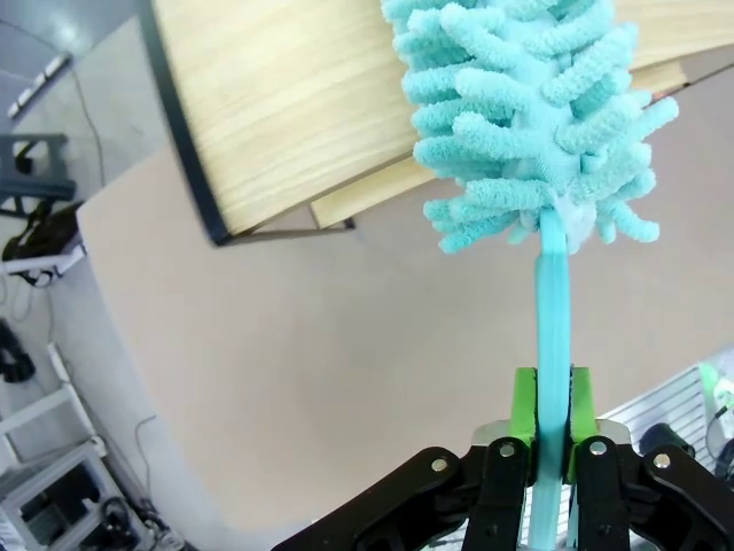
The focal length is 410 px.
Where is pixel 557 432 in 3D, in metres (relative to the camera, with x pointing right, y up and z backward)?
(0.056, -0.041, -0.114)

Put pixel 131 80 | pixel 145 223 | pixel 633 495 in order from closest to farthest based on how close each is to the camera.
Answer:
pixel 633 495 < pixel 145 223 < pixel 131 80

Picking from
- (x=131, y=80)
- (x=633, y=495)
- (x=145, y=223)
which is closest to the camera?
(x=633, y=495)

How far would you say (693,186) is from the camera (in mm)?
474

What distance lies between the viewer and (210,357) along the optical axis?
0.49 meters

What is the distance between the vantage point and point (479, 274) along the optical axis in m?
0.51

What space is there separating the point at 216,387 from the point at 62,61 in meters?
1.83

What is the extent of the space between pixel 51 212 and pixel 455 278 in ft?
5.42

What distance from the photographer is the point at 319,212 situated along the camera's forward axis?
31.6cm

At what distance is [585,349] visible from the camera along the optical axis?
0.51 meters

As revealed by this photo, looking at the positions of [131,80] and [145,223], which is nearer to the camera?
[145,223]

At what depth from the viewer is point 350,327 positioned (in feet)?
1.64

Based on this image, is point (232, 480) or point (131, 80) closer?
point (232, 480)

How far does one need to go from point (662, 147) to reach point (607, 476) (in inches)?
22.71

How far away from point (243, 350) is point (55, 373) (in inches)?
66.96

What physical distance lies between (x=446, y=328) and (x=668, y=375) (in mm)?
366

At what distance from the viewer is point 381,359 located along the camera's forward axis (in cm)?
50.8

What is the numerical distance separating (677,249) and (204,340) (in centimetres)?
66.6

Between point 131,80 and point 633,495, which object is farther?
point 131,80

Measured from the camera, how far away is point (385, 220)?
1.616 feet

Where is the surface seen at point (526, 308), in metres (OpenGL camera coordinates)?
(0.199, -0.015, -0.519)

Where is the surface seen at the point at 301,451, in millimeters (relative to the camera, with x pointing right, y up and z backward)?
(-97, -202, -509)

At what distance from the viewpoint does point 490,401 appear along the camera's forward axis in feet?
1.73
